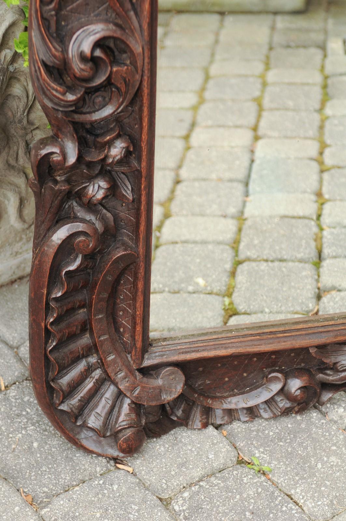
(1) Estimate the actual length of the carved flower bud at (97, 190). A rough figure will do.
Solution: around 4 centimeters
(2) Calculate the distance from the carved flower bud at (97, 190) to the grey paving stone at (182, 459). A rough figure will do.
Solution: around 40 centimeters
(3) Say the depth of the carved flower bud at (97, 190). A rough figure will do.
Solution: around 113 centimeters
